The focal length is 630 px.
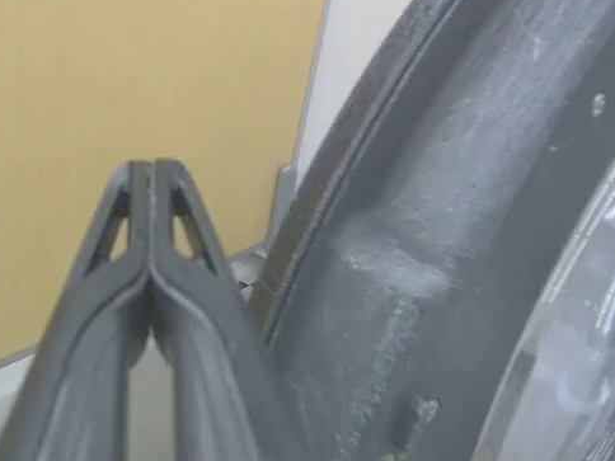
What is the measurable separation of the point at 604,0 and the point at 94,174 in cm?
74.1

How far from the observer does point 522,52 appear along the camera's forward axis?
0.187 m

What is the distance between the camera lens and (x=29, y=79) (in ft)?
2.218

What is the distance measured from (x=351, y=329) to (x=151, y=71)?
74.6 centimetres

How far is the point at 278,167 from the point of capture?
4.027 feet

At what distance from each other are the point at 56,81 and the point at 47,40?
0.182ft

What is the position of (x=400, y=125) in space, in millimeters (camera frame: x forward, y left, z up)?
(179, -25, 29)

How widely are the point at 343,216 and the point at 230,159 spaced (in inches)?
36.61

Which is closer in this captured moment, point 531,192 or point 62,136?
point 531,192

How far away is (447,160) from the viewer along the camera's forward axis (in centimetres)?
18.3

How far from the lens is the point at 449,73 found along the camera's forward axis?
185 millimetres

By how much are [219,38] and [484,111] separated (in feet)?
2.651

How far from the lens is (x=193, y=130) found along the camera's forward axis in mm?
969

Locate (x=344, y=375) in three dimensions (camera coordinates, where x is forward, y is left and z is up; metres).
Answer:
(0.172, -0.008, -0.037)

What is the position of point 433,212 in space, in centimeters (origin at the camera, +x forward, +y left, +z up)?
(18.1, -3.3, 0.5)

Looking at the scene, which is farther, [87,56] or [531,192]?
[87,56]

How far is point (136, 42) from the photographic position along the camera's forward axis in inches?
31.22

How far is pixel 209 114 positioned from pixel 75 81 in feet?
0.936

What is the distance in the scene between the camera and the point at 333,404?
17.2cm

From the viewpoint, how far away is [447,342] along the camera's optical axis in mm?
184
